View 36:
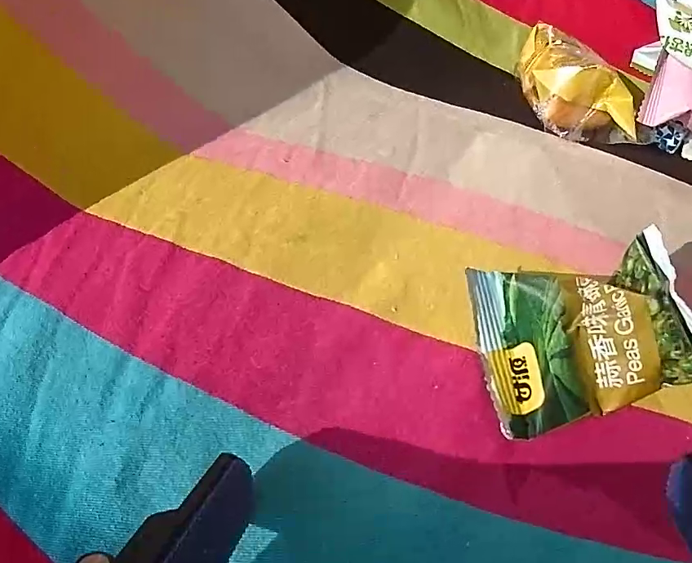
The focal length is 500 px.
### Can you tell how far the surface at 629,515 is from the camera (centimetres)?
10.3cm or so.

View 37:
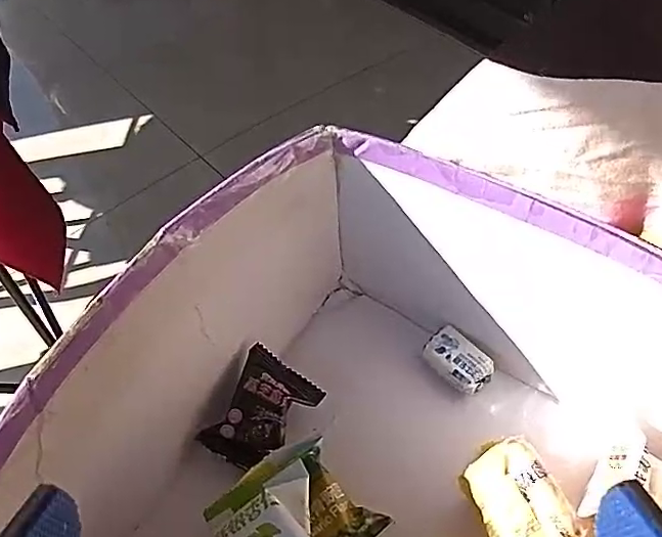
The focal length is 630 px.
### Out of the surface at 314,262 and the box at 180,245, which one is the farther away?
The surface at 314,262.

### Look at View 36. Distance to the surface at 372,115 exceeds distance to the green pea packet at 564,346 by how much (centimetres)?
10.3cm, approximately.

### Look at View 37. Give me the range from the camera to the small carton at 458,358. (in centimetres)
Approximately 30.8cm.

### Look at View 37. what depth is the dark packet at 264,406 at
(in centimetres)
That's 28.6cm.

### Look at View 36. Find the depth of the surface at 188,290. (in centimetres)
Maybe 16.0cm.

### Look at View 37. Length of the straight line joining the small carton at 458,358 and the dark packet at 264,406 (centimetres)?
approx 9.9cm

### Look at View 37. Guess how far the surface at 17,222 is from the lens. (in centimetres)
Close to 42.0cm.

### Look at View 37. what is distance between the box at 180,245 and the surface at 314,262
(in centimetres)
My estimate is 9.2cm.

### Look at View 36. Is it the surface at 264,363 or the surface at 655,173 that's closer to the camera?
The surface at 264,363, I think.

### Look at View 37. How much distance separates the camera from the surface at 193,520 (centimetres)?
27.1cm.

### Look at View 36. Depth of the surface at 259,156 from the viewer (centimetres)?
Around 20.5cm.

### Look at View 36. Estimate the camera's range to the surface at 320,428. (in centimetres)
12.7cm or so.

